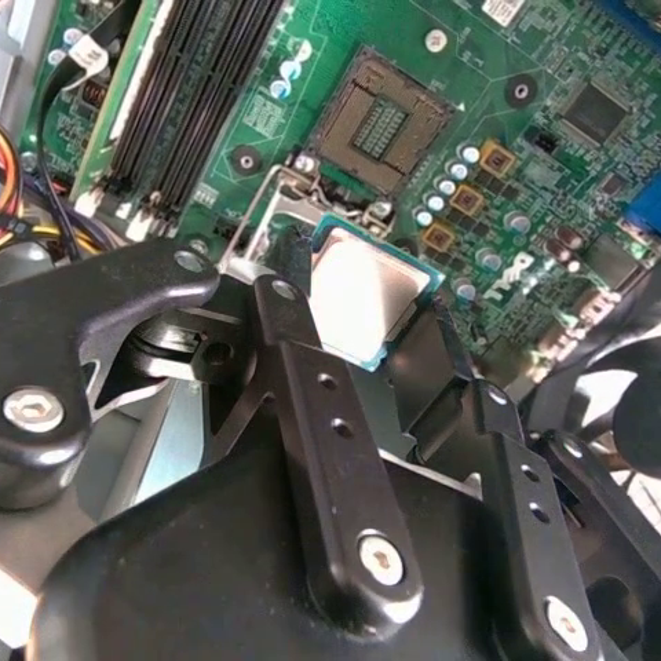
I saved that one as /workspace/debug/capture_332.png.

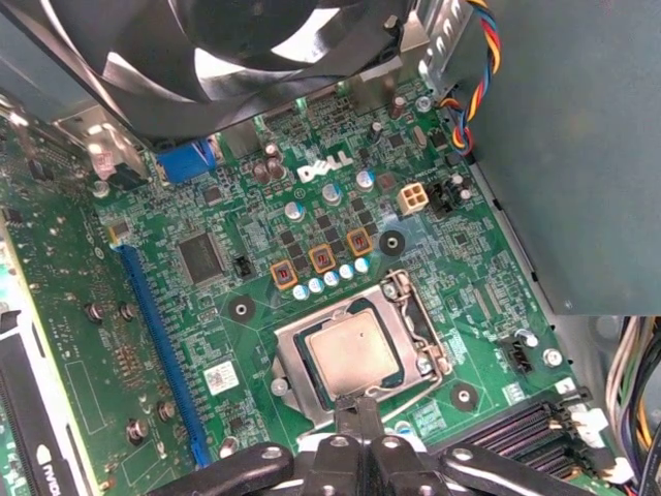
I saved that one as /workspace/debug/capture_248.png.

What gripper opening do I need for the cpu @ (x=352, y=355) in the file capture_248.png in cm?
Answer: 3.2 centimeters
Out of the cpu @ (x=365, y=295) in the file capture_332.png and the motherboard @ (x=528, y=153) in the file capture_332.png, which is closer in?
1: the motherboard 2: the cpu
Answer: 2
